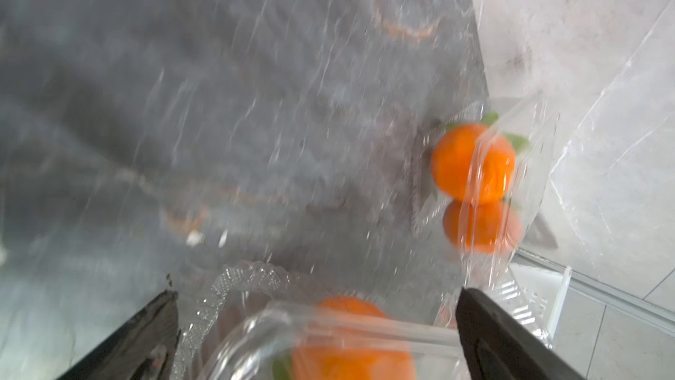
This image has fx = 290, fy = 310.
The distance separating the orange seen at (451, 161) from the fingertips is 18.0 cm.
